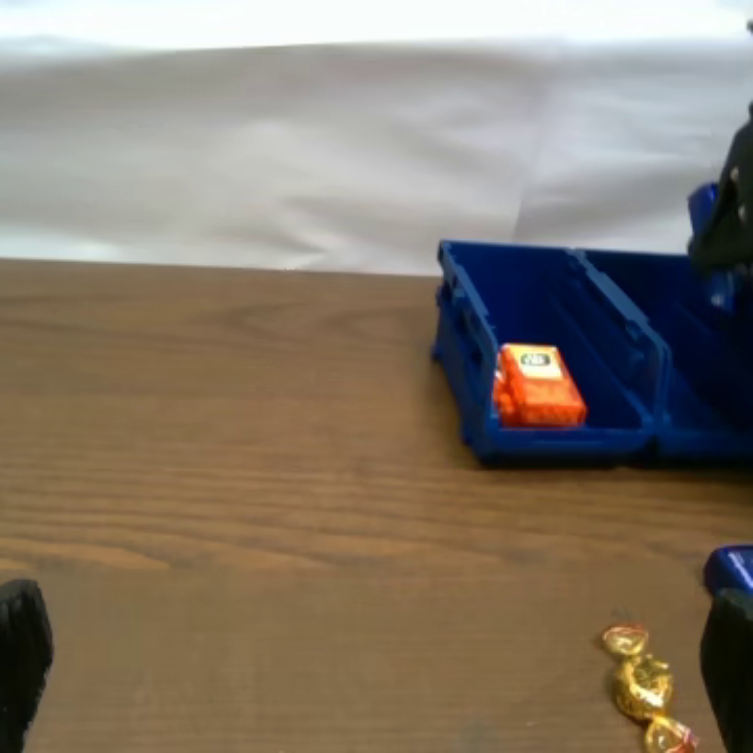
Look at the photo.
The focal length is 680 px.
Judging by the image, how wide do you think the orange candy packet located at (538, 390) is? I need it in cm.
4
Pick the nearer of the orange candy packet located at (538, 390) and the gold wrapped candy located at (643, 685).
gold wrapped candy
